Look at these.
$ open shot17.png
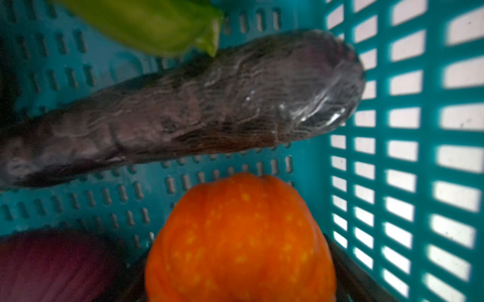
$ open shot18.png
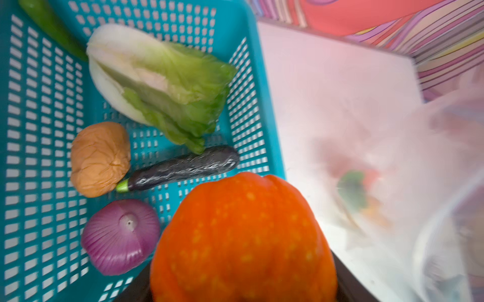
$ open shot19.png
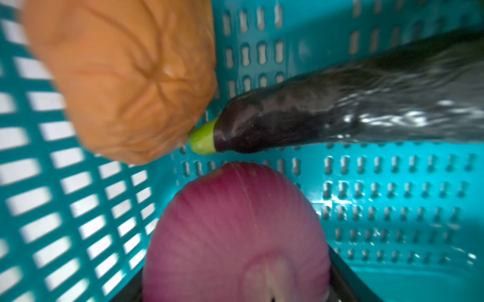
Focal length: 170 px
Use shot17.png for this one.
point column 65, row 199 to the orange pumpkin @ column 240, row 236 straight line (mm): 109
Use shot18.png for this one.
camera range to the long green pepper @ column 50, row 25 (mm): 182
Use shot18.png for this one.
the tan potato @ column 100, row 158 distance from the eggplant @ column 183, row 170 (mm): 89
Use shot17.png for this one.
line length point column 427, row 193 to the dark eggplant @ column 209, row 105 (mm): 77
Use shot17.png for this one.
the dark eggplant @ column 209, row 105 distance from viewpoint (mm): 57
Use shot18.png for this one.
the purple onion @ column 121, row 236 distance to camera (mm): 177
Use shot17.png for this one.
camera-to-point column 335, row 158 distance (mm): 89
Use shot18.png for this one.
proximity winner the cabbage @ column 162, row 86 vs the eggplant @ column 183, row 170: cabbage
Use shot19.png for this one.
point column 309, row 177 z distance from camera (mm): 104
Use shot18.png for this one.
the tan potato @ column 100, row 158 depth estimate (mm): 185
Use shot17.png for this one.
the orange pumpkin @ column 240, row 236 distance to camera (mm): 55
